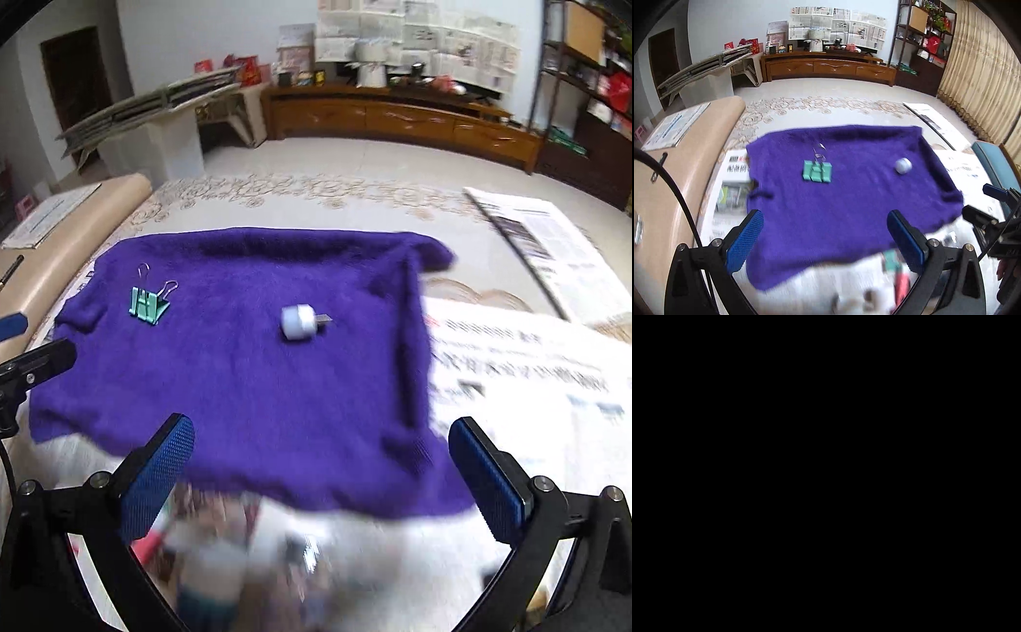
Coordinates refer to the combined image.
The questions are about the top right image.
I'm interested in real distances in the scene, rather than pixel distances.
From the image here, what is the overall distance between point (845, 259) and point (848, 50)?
6.831 feet

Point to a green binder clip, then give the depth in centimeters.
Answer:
[817, 172], 22.8 centimeters

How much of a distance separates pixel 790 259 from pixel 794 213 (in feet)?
0.239

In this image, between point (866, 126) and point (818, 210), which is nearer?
point (818, 210)

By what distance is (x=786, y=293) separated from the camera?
0.427ft

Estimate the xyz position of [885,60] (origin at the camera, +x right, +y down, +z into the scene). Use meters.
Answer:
(0.973, -1.755, 1.801)

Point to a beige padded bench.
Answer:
(682, 158)

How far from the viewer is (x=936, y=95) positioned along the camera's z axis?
1956 mm

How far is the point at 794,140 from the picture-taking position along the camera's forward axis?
0.850 feet

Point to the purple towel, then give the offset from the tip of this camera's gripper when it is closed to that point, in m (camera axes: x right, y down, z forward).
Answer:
(852, 213), offset (0.038, 0.028, 0.071)

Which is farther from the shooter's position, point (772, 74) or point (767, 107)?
point (772, 74)

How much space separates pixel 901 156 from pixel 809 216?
8.54 inches

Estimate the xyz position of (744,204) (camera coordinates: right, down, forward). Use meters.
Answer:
(-0.125, 0.055, 0.201)

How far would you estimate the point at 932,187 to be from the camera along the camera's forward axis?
235mm

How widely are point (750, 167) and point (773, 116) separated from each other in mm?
196

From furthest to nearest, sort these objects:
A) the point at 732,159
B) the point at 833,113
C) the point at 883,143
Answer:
the point at 833,113, the point at 883,143, the point at 732,159

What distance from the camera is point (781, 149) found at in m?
0.247

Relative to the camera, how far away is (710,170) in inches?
9.06

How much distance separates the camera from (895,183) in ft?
0.772

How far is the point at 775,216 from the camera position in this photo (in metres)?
0.183

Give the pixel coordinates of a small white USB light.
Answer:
(903,166)
